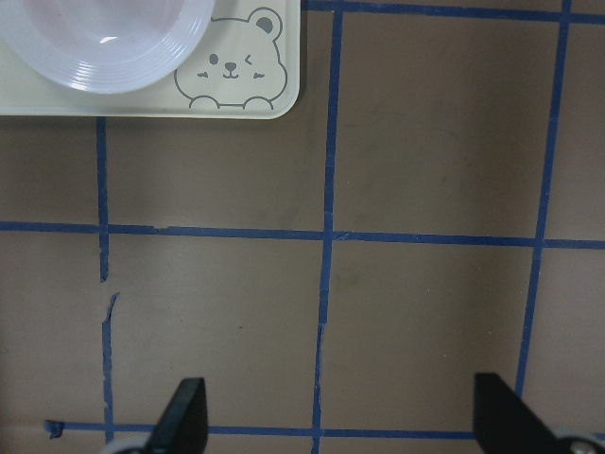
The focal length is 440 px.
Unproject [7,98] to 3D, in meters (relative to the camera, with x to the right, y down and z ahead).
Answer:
(-0.312, -0.130, 0.449)

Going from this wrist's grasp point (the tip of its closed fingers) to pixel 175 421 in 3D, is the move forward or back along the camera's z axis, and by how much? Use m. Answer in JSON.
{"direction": "back", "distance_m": 0.042}

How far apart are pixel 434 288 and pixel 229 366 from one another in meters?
0.252

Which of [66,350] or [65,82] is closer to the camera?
[65,82]

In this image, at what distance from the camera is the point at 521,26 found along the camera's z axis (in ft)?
1.491

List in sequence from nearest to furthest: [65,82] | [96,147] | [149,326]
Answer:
[65,82] < [96,147] < [149,326]

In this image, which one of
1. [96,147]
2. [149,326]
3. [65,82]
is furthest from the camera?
[149,326]

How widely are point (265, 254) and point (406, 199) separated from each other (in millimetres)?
168

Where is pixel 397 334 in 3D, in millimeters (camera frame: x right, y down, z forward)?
(103, 128, 506)

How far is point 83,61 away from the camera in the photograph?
1.445 feet

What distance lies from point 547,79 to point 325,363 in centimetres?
39.7

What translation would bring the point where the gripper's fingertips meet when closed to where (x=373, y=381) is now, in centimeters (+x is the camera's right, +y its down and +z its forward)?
(6.6, 12.6, 35.5)

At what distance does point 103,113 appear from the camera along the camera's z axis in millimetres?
455

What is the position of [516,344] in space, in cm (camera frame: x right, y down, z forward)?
(24.5, 14.2, 51.3)

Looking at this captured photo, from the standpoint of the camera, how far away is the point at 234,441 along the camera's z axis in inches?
20.58

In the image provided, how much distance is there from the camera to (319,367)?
0.510 metres

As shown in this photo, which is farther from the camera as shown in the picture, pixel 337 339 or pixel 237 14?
pixel 337 339

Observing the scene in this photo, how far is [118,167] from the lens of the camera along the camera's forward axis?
46.6 cm

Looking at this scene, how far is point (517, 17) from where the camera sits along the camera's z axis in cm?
45.3

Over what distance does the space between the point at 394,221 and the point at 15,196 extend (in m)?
0.410

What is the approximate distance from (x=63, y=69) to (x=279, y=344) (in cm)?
37.0

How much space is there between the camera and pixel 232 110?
458 mm

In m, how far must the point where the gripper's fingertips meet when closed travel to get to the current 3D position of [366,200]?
0.336

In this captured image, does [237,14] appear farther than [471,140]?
No

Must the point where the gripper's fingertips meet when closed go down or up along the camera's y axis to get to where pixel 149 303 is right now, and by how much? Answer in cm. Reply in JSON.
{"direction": "down", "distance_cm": 2.8}

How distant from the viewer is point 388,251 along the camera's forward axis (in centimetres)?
49.0

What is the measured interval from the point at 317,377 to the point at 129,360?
21.6 centimetres
